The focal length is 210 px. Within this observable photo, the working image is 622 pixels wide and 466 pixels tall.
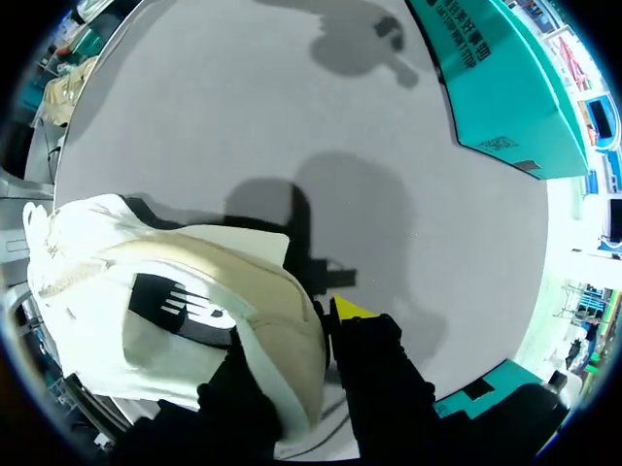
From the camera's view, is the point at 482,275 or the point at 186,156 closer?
the point at 186,156

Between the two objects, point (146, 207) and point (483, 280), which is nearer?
point (146, 207)

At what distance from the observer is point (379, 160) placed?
173 mm

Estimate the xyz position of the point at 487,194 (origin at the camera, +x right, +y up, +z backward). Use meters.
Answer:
(0.215, 0.037, -0.191)

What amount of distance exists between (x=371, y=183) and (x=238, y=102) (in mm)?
144

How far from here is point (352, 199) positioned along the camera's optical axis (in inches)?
6.77

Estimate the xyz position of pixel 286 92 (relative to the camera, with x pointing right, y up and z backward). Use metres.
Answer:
(-0.027, 0.121, -0.162)

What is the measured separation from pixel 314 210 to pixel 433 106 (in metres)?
0.183

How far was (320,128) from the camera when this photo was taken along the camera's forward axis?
0.167 metres

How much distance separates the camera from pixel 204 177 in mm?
158

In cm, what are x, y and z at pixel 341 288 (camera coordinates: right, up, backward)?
(2.3, -5.7, -17.4)

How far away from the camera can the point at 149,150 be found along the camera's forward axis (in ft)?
0.489

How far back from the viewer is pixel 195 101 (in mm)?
152

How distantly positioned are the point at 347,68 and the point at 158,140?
20.5 centimetres

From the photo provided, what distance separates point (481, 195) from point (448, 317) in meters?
0.153

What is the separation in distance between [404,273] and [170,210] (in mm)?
227

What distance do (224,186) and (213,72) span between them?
0.131 metres

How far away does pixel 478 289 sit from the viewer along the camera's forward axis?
0.195 m

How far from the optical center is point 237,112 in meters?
0.158

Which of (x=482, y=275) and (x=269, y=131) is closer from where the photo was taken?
(x=269, y=131)

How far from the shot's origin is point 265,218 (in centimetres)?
16.5
